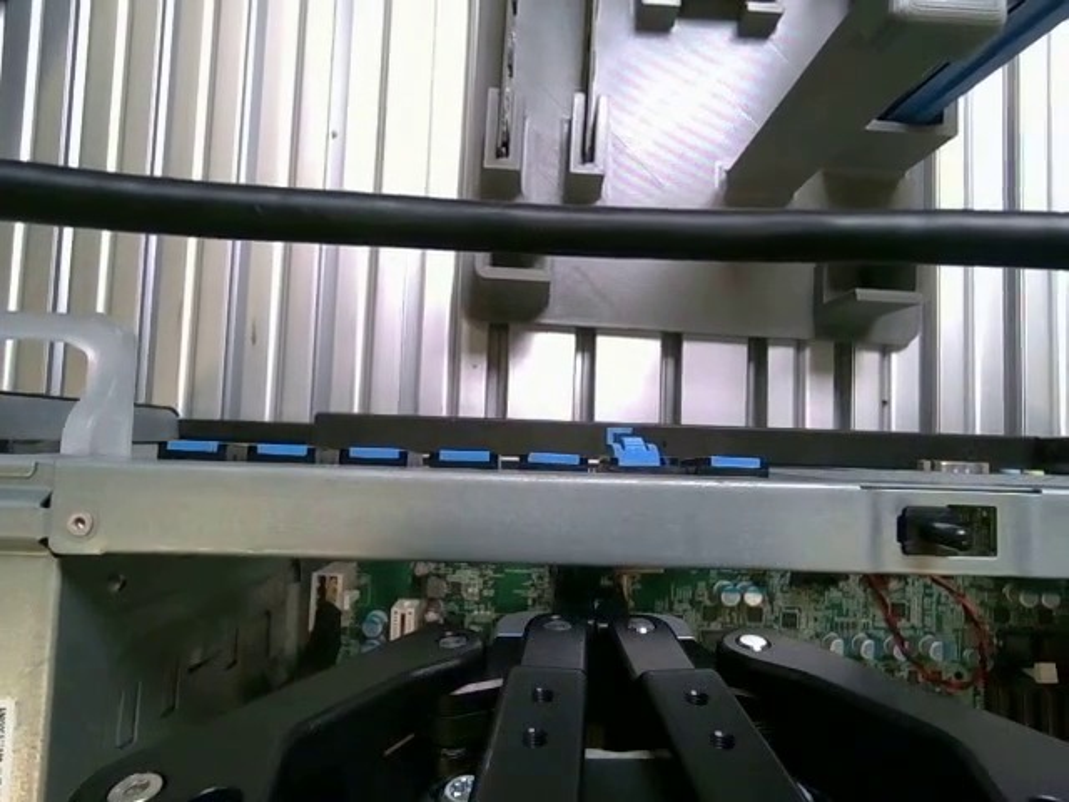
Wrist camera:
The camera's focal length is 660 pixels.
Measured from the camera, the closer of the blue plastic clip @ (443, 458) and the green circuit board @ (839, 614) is the blue plastic clip.
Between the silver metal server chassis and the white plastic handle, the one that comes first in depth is the silver metal server chassis.
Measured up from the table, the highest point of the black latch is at 18.1 centimetres.
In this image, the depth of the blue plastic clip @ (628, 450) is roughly 15.8 centimetres.
